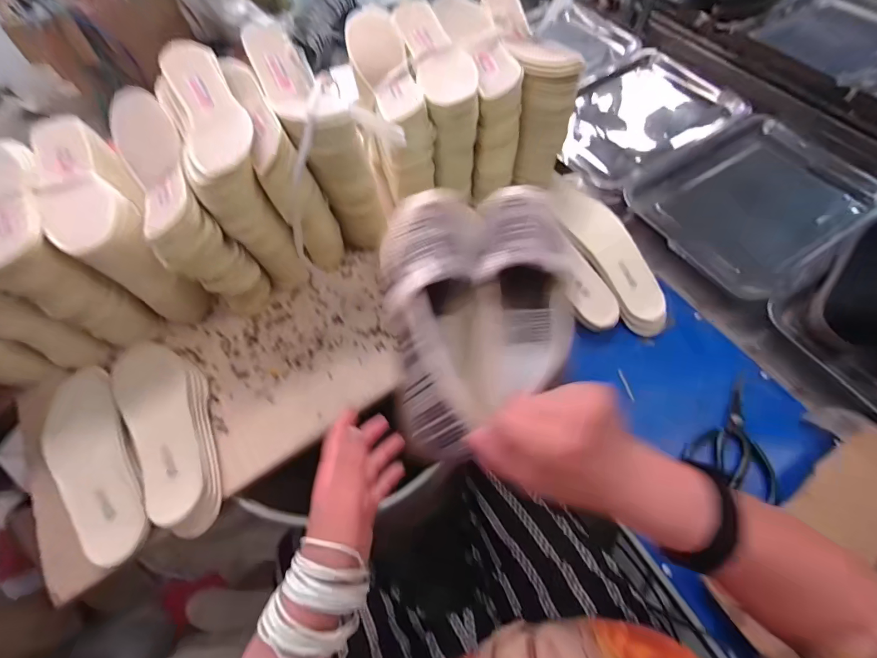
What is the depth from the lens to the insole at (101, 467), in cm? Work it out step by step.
Opposite edges: (64, 380), (120, 565)
Real size across the view ≈ 23.4 cm
Size in the image = sqrt((120 - 64)^2 + (565 - 380)^2) = 193 px
Focal length ≈ 380 px
Depth = focal length * real size / size in the image = 380 * 23.4 / 193 = 46.1 cm
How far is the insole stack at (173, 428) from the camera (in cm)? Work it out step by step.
Opposite edges: (143, 343), (198, 537)
Real size across the view ≈ 26.0 cm
Size in the image = sqrt((198 - 143)^2 + (537 - 343)^2) = 202 px
Depth = focal length * real size / size in the image = 380 * 26.0 / 202 = 48.9 cm
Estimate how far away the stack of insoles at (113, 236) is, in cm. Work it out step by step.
Opposite edges: (48, 119), (185, 324)
Real size across the view ≈ 34.1 cm
Size in the image = sqrt((185 - 48)^2 + (324 - 119)^2) = 247 px
Depth = focal length * real size / size in the image = 380 * 34.1 / 247 = 52.5 cm
